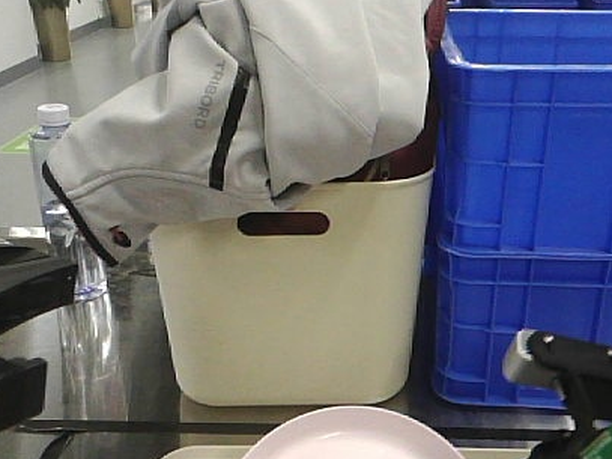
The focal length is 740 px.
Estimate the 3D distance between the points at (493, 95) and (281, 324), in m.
0.266
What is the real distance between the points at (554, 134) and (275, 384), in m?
0.329
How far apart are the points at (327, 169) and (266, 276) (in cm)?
14.6
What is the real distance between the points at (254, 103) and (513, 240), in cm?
26.2
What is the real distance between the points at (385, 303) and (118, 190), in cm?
25.1
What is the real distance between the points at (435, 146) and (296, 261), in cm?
15.4
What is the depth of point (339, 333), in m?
0.663
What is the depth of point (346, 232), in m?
0.619
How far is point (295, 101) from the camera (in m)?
0.491
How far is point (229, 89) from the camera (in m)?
0.483
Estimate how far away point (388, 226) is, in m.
0.618
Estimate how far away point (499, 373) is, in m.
0.695
